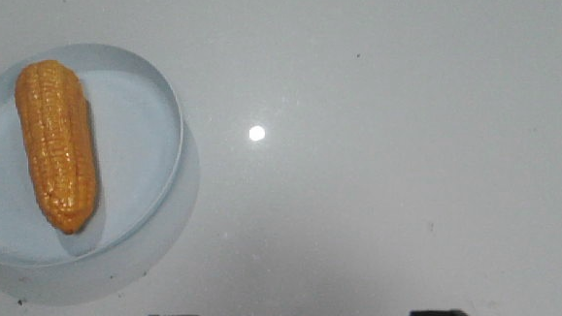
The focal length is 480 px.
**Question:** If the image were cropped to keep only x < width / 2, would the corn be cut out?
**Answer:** no

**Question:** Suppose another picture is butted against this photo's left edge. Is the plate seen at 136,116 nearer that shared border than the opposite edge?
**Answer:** yes

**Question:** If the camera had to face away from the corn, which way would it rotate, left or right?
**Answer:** right

